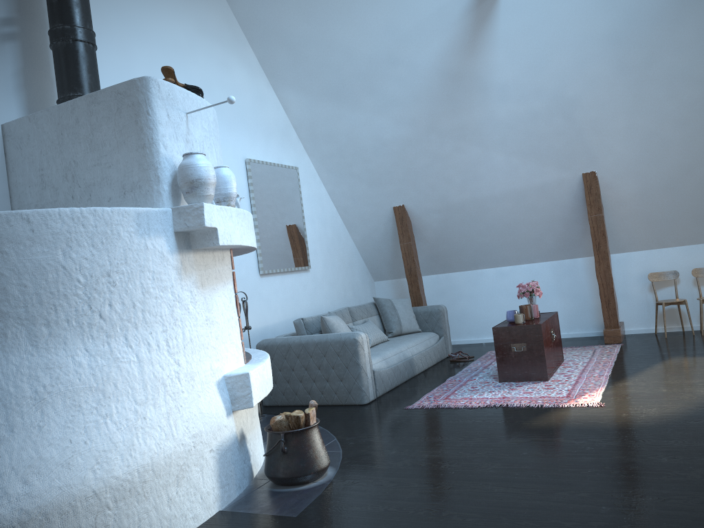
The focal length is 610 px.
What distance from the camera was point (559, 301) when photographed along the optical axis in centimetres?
746

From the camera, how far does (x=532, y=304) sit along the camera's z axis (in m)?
5.87

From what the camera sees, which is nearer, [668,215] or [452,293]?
[668,215]

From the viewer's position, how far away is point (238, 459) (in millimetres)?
3430

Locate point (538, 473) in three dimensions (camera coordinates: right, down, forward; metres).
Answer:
(0.95, 1.07, 3.11)

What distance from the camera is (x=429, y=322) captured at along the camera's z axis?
7.14 meters

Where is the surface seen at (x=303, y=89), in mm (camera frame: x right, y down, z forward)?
(-536, -1926, 6737)

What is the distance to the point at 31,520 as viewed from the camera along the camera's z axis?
2.28 m

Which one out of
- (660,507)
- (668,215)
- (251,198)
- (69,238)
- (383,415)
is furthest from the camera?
(668,215)

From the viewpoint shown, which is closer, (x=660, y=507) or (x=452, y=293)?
(x=660, y=507)

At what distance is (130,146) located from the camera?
3.27 meters

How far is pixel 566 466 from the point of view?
315 cm

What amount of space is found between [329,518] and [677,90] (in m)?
5.05

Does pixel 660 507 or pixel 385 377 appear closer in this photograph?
pixel 660 507

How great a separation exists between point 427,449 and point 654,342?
378cm

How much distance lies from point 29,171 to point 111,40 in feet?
5.59

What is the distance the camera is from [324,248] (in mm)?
7435

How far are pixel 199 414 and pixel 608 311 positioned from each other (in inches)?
200

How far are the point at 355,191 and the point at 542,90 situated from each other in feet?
8.28

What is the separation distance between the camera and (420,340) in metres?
6.60

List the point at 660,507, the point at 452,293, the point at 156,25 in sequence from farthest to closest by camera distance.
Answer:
the point at 452,293, the point at 156,25, the point at 660,507

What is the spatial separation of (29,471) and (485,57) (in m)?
5.22

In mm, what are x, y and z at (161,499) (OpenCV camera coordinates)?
(-868, 1071, 2772)
